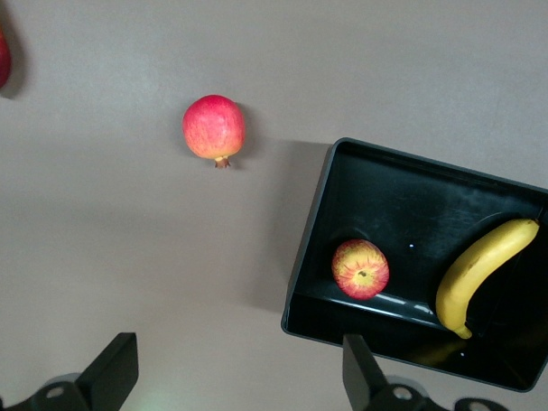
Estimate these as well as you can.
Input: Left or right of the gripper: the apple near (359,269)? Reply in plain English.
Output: From the hand's current position, the apple near (359,269) is to the right.
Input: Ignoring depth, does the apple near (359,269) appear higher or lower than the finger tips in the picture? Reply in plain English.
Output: In the picture, the apple near (359,269) appears higher than the finger tips.
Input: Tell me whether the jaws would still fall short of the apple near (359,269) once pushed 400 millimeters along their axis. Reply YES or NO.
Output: NO.
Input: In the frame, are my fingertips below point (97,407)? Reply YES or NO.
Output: NO.
